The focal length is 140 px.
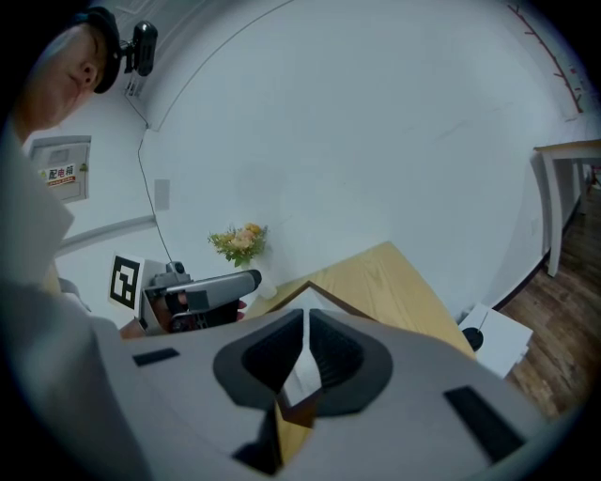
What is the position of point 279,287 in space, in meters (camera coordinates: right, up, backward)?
(-0.097, -0.208, -0.574)

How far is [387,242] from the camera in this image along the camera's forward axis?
16.99 inches

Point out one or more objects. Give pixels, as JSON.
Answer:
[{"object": "box wall", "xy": [299, 380]}]

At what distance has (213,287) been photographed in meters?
0.133

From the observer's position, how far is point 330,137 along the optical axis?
39.7 cm

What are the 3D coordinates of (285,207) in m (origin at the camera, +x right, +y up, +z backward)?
(-0.062, 0.113, -0.500)

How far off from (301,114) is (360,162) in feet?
0.867

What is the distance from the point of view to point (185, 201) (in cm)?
64.6

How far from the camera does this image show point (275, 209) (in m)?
0.512

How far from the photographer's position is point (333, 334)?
75 mm

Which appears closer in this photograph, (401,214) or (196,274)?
(401,214)

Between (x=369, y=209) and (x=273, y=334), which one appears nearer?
(x=273, y=334)

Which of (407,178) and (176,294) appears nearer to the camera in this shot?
(176,294)

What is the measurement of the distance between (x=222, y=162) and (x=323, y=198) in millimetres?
466

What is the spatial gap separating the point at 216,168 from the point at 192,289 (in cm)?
61.3

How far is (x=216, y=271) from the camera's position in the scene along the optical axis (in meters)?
0.703

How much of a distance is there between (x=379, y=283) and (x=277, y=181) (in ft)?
1.468

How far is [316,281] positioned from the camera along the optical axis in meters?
0.465
